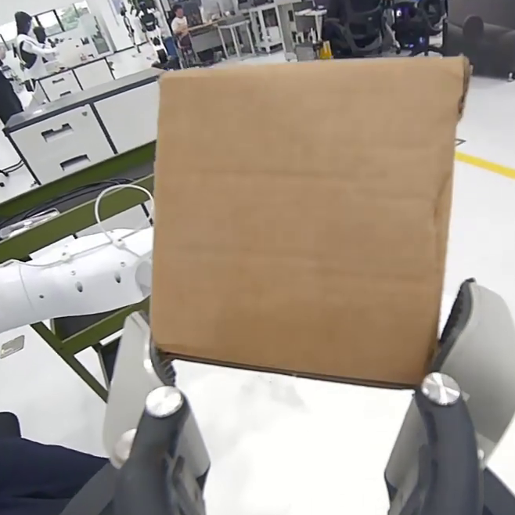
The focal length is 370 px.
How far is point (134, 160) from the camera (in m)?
1.116
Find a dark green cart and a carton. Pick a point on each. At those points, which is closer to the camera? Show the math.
Dark green cart: at (59, 217), depth: about 90.5 cm
Carton: at (304, 217), depth: about 9.1 cm
Comparison: 9.1 < 90.5
Closer: carton
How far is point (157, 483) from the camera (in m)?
0.070
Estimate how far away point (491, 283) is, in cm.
141.0
